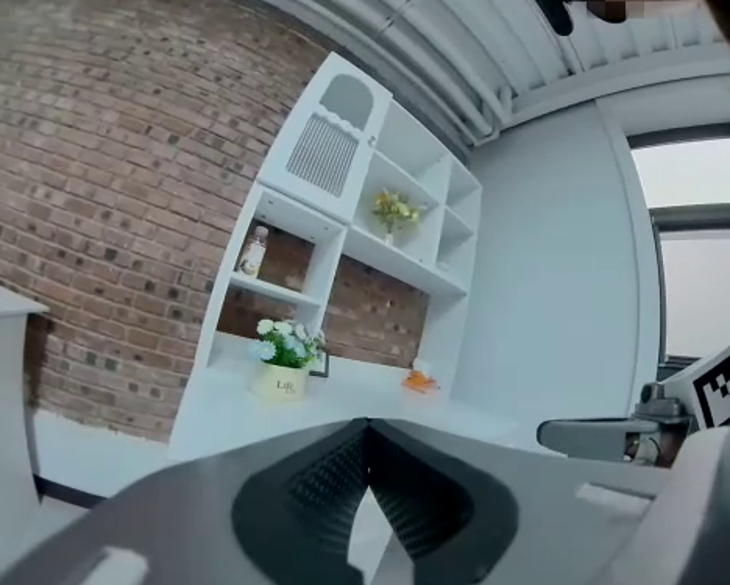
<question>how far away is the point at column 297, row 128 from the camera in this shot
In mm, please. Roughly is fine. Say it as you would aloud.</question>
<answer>Six hundred twelve millimetres</answer>
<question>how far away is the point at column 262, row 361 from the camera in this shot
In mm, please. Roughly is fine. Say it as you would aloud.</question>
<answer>Four hundred eighty-nine millimetres</answer>
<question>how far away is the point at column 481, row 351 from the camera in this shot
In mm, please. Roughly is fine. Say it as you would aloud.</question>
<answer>One thousand one hundred seventy-eight millimetres</answer>
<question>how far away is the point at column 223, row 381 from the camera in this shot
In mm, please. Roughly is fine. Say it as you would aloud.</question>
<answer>Four hundred sixty-three millimetres</answer>
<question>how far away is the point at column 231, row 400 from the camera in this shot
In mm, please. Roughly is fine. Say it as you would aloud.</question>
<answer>Three hundred ninety-one millimetres</answer>
